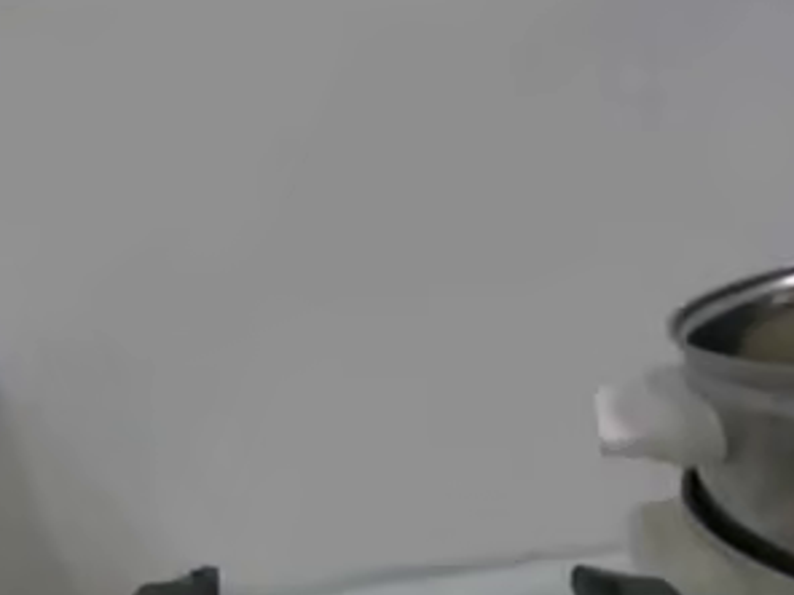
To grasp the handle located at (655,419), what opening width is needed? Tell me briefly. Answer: To grasp the handle located at (655,419), the gripper must open about 4.0 centimeters.
